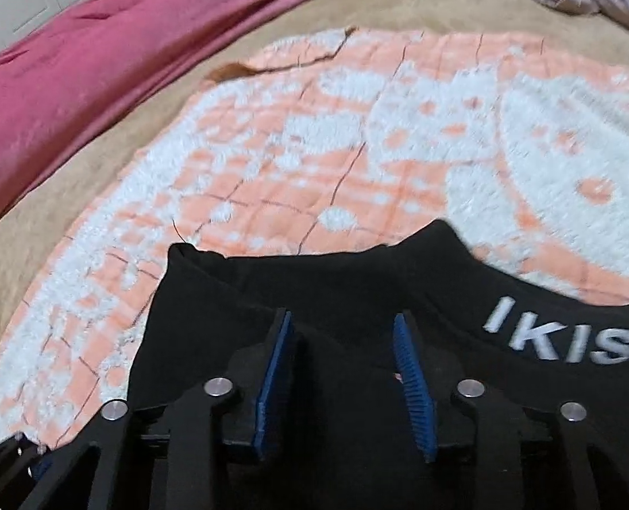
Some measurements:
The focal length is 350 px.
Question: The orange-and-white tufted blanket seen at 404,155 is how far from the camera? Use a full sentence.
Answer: The z-distance from the camera to the orange-and-white tufted blanket seen at 404,155 is 22.8 centimeters.

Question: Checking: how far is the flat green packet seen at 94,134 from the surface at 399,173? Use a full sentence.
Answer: There isn't a flat green packet in this view.

